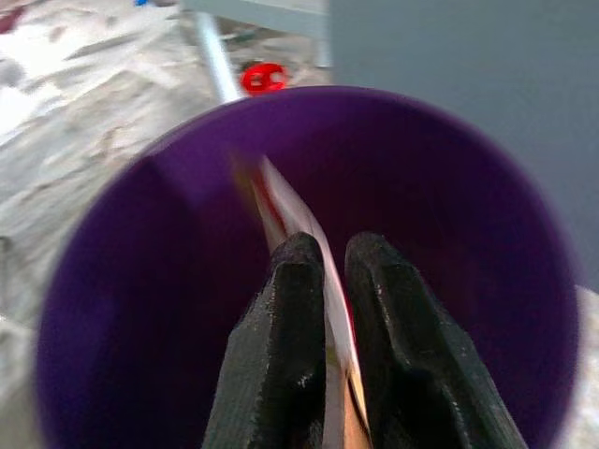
**I'd like the distance from the camera to the surface at (59, 166).**
Roughly 1.240 m.

**I'd like the distance from the camera to the surface at (25, 317).**
Roughly 0.943 m.

**I'd like the distance from the camera to the surface at (184, 174).**
Roughly 0.275 m.

**I'd like the distance from the camera to the surface at (81, 300).**
Roughly 0.231 m.

**I'd like the distance from the camera to the surface at (504, 79).**
Roughly 0.272 m.

**I'd like the distance from the camera to the surface at (443, 129).**
Roughly 0.258 m.

**The surface at (532, 106) closer than 0.49 m to the lens? Write 1 for yes and 0 for no.**
1

